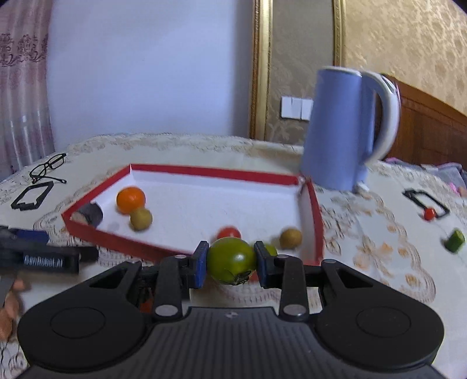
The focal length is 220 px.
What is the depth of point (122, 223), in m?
0.270
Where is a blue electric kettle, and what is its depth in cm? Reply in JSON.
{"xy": [339, 149], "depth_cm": 35.2}
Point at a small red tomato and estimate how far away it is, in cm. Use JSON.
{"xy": [229, 231], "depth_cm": 23.4}
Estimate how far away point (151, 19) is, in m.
0.739
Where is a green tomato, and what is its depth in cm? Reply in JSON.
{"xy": [231, 257], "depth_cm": 12.2}
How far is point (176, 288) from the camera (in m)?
0.070
